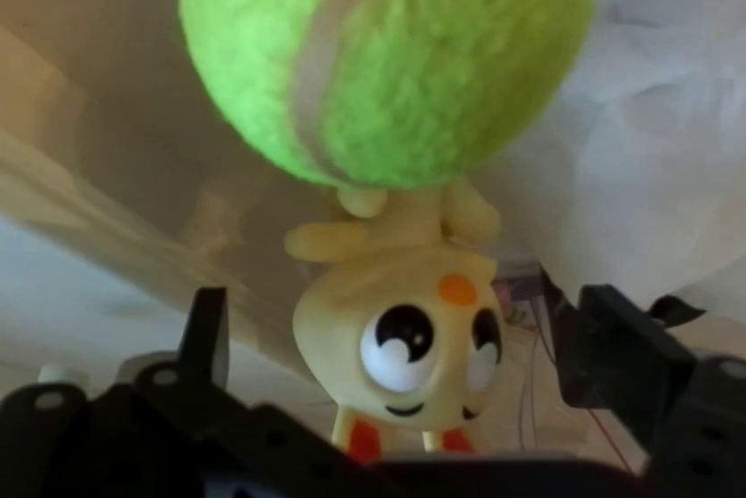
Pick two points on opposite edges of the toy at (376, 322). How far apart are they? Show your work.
Actual size ~ 5.5 cm
Edges: (294, 330), (501, 311)
Size in the image = sqrt((501 - 294)**2 + (330 - 311)**2) = 208 px
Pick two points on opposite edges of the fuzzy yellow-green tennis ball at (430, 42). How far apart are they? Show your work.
Actual size ~ 5.6 cm
Edges: (187, 42), (582, 42)
Size in the image = 582 - 187 = 395 px
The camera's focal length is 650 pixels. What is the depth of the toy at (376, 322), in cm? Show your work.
Depth = focal length * actual size / size in the image = 650 * 5.5 / 208 = 17.2 cm
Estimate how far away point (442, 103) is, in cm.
8.4
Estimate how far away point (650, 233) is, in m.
0.167
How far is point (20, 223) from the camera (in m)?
0.136
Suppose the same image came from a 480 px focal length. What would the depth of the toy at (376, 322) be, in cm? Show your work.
Depth = focal length * actual size / size in the image = 480 * 5.5 / 208 = 12.7 cm
